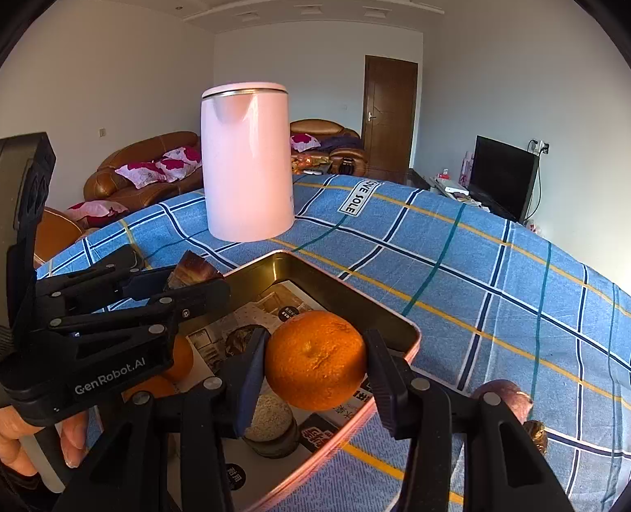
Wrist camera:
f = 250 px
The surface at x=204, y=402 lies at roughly 62 millimeters from the camera.
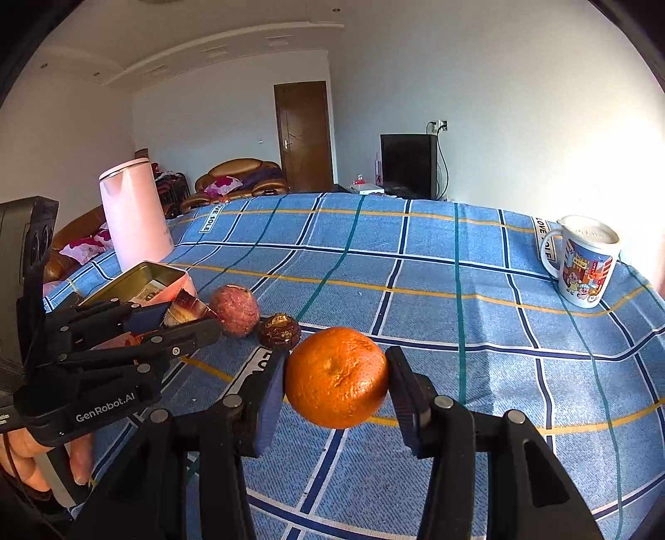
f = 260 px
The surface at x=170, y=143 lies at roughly 3104 millimeters from the camera.
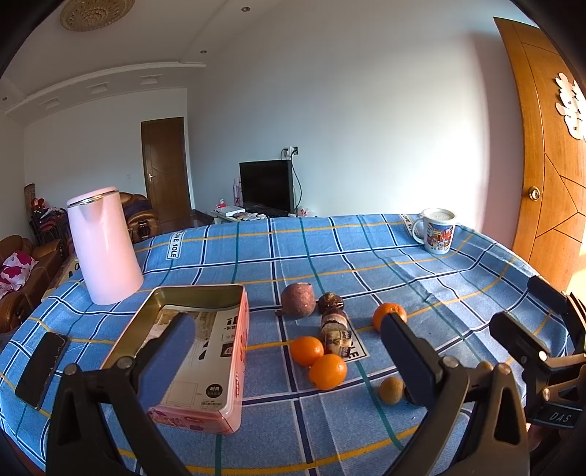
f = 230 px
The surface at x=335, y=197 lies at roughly 1611 millimeters from the camera.
